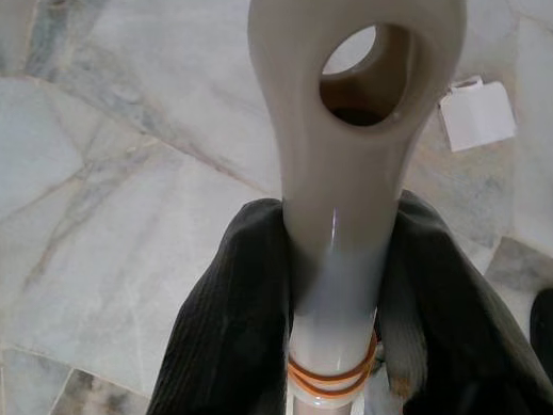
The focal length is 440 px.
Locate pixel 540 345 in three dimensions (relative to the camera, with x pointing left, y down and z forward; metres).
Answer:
(-0.382, 0.199, 0.615)

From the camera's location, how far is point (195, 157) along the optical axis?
2.307ft

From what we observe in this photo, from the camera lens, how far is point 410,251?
0.072 m

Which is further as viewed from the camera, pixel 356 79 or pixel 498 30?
pixel 498 30

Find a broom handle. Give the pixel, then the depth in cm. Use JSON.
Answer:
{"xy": [353, 94], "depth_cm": 7.0}

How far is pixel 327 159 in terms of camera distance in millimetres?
64

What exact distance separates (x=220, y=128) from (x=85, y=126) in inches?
8.94

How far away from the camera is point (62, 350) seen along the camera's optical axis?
2.325 feet

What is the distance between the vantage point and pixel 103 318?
0.704 m

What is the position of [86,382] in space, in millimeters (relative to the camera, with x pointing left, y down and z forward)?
(291, 269, 699)

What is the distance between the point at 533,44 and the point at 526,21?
0.126 feet

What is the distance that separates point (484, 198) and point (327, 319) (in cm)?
63.1

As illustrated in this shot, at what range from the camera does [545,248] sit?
62.9cm

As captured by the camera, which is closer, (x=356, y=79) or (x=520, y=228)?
(x=356, y=79)

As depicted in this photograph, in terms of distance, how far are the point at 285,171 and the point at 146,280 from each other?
2.199 ft

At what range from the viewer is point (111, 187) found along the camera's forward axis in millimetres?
719

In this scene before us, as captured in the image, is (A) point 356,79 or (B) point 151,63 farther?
(B) point 151,63

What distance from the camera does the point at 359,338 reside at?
9.7 cm
